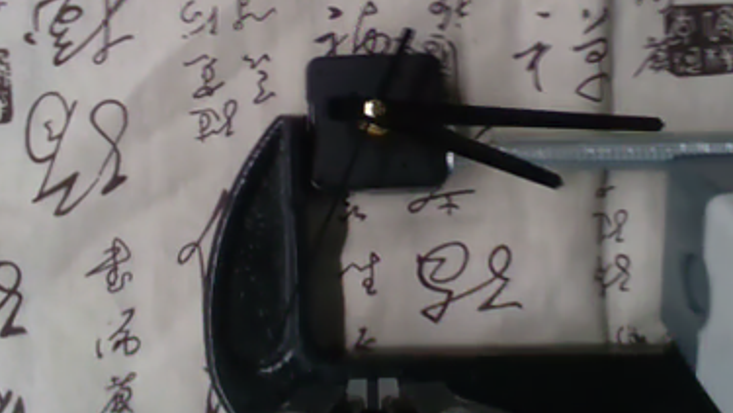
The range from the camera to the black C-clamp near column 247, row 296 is 35.2 centimetres.
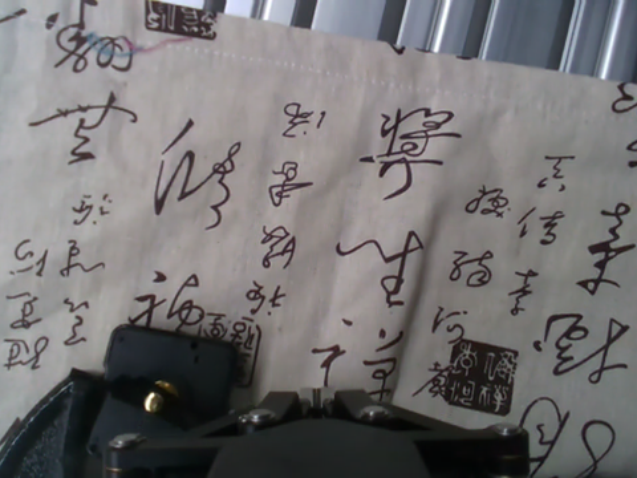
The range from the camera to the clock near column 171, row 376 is 25.1 centimetres.
